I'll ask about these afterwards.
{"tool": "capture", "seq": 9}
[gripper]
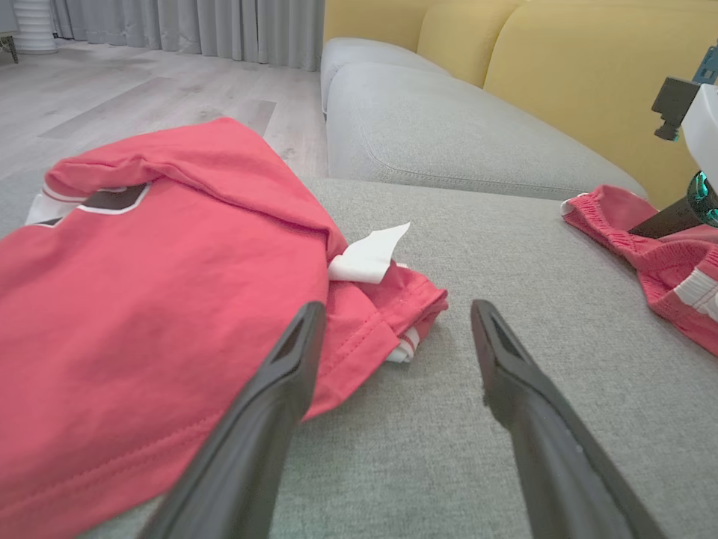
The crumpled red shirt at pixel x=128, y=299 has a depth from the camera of 5.3 inches.
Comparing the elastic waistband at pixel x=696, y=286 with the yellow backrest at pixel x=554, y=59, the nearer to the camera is the elastic waistband.
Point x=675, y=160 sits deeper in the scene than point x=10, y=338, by 19.5 inches.
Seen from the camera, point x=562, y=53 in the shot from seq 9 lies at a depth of 38.7 inches.
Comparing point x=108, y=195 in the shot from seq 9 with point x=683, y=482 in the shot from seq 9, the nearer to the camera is point x=683, y=482 in the shot from seq 9.
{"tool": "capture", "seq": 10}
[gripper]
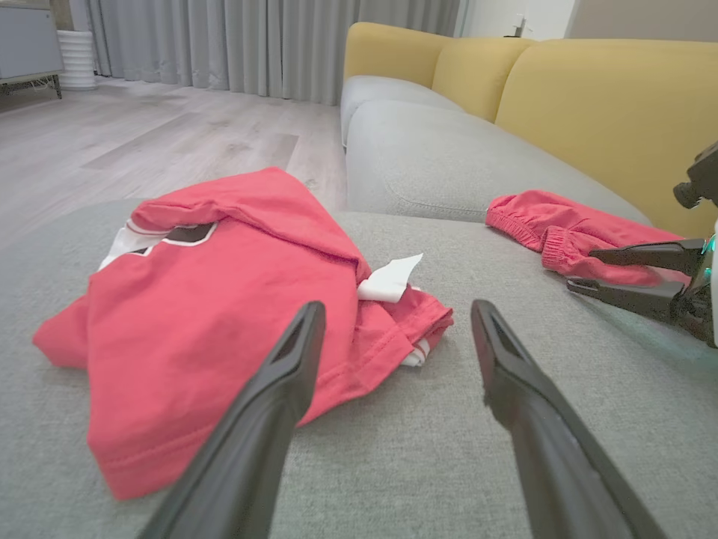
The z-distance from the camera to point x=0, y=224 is 41.6 inches.
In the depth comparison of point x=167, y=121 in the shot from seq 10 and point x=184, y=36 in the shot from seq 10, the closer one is point x=167, y=121 in the shot from seq 10.
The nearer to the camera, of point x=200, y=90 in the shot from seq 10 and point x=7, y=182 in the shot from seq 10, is point x=7, y=182 in the shot from seq 10.
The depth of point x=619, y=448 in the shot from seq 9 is 5.6 inches.
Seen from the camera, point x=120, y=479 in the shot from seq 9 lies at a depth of 4.6 inches.
